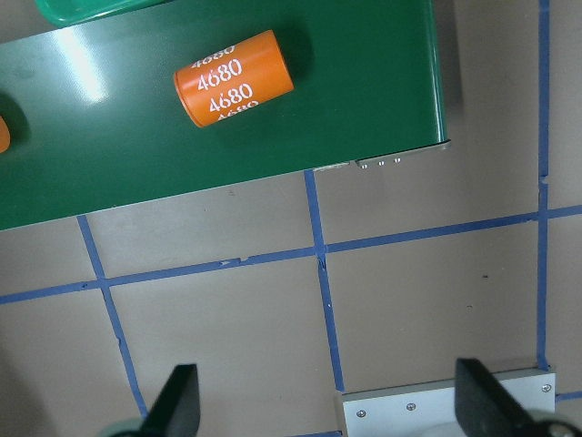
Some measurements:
(1) Depth of the surface at 235,174 from the viewer?
a: 9 centimetres
b: 36 centimetres
c: 71 centimetres
d: 18 centimetres
Solution: b
(2) Estimate the distance from the camera to the surface at 192,78.
a: 31 centimetres
b: 300 centimetres
c: 67 centimetres
d: 142 centimetres
Solution: a
(3) distance from camera to the surface at 144,29?
a: 18 centimetres
b: 34 centimetres
c: 5 centimetres
d: 10 centimetres
Solution: b
(4) How far back from the lens is the surface at 215,396?
a: 52 centimetres
b: 103 centimetres
c: 73 centimetres
d: 37 centimetres
Solution: a
(5) Less than 20 centimetres between the lens and the surface at 115,160?
a: No
b: Yes
Solution: a
(6) What's the range from the camera to the surface at 182,254?
a: 46 centimetres
b: 82 centimetres
c: 15 centimetres
d: 26 centimetres
Solution: a
(7) In the actual world, the surface at 182,254 is how far from the surface at 192,78?
a: 11 centimetres
b: 77 centimetres
c: 21 centimetres
d: 40 centimetres
Solution: c
(8) Depth to the surface at 25,109, please.
a: 69 centimetres
b: 18 centimetres
c: 35 centimetres
d: 9 centimetres
Solution: c
